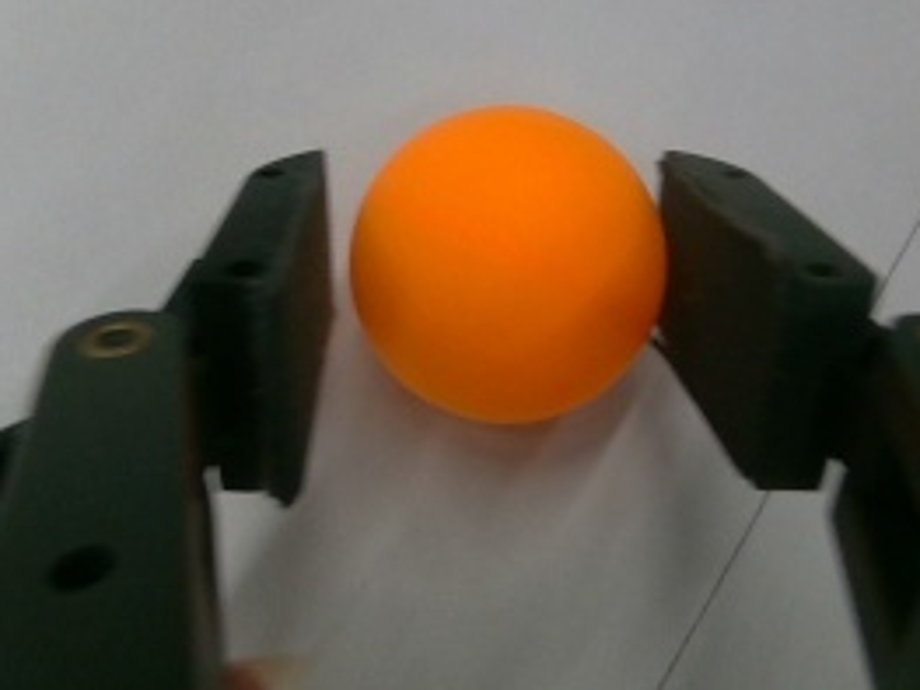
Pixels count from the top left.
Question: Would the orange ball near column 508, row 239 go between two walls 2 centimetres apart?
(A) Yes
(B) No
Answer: (B)

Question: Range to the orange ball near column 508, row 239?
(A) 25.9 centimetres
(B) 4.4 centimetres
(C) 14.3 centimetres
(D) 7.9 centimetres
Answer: (D)

